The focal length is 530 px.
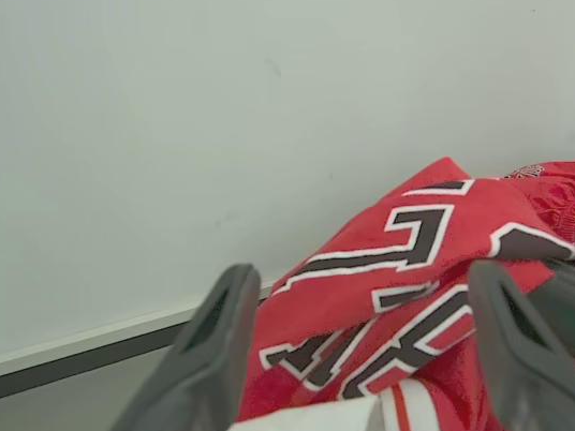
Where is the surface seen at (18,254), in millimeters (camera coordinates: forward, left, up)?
(645, 311, -46)

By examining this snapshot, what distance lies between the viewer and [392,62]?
31.83 inches

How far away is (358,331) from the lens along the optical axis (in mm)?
177

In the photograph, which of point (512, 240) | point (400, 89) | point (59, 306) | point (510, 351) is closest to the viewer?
point (510, 351)

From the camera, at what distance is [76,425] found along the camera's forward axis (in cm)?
69.9

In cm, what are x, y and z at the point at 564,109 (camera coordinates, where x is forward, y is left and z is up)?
(113.5, -63.3, 24.4)

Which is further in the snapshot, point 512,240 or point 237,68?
point 237,68

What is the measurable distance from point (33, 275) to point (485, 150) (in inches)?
32.88

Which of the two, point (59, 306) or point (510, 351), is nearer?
point (510, 351)

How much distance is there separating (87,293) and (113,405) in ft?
0.522

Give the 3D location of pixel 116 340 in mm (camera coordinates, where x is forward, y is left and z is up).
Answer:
(761, 238, -177)

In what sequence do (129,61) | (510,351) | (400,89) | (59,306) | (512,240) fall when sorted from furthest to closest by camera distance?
1. (400,89)
2. (59,306)
3. (129,61)
4. (512,240)
5. (510,351)

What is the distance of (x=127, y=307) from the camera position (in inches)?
30.02

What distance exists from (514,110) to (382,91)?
14.98 inches

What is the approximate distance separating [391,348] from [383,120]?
0.730 meters

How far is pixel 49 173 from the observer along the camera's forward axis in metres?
0.619

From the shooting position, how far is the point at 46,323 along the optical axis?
706mm

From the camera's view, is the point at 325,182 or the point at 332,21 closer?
the point at 332,21

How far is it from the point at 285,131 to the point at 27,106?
0.327 m

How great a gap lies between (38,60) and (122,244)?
0.250 metres

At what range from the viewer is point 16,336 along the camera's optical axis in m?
0.692

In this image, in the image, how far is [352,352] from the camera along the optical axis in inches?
6.91

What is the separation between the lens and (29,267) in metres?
0.659
